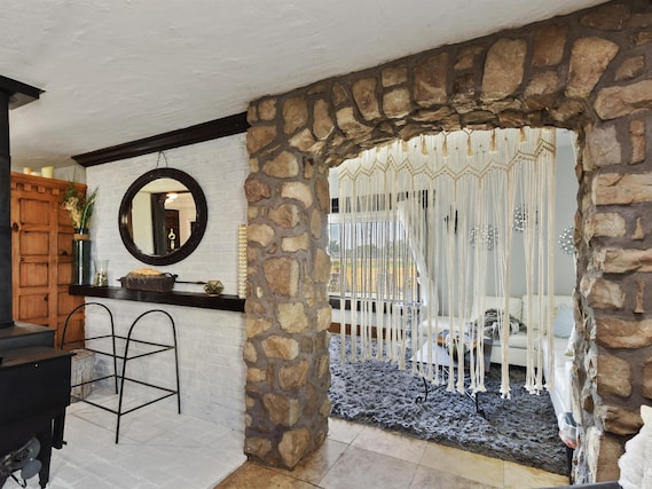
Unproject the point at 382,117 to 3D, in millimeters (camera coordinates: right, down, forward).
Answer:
(303, -689, 2012)

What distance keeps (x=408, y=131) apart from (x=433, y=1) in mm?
865

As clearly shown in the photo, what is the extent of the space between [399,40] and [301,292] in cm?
148

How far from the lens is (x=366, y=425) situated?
288cm

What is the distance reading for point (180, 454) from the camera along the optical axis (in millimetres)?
2449

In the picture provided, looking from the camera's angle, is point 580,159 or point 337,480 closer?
point 580,159

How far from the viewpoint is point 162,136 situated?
3.03 metres

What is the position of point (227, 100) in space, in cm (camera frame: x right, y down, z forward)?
(-64, -93, 237)

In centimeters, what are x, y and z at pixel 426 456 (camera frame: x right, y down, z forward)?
(67, 140, 246)

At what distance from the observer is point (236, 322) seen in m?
2.73

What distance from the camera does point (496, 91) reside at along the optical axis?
5.57 feet

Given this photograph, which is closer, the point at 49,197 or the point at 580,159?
the point at 580,159

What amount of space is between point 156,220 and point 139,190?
37 cm

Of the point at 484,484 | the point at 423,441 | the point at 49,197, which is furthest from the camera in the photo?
the point at 49,197

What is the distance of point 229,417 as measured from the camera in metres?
2.78

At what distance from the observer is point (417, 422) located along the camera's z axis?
2.89 metres

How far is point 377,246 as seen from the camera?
11.3 feet

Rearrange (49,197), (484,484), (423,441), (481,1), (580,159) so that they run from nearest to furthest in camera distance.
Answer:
(481,1) < (580,159) < (484,484) < (423,441) < (49,197)

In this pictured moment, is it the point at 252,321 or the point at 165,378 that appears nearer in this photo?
the point at 252,321

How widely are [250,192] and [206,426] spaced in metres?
1.81

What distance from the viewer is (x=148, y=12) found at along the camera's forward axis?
58.0 inches

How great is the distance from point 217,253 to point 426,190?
1792 millimetres

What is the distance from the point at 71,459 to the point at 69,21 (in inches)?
99.4
